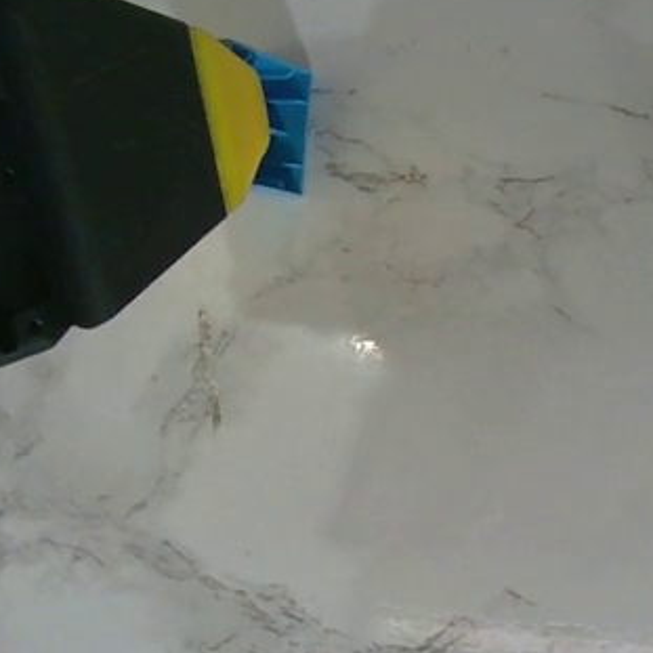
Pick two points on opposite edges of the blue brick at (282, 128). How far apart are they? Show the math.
Real size ~ 3.3 cm
Opposite edges: (268, 56), (296, 193)
Size in the image = sqrt((296 - 268)**2 + (193 - 56)**2) = 140 px
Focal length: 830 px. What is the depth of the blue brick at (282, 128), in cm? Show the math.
Distance = focal length * real size / size in the image = 830 * 3.3 / 140 = 19.6 cm
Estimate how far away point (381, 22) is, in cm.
20.2
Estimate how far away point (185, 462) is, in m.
0.24
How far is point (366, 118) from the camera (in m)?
0.21
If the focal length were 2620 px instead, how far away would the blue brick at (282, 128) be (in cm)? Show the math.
Distance = focal length * real size / size in the image = 2620 * 3.3 / 140 = 61.8 cm
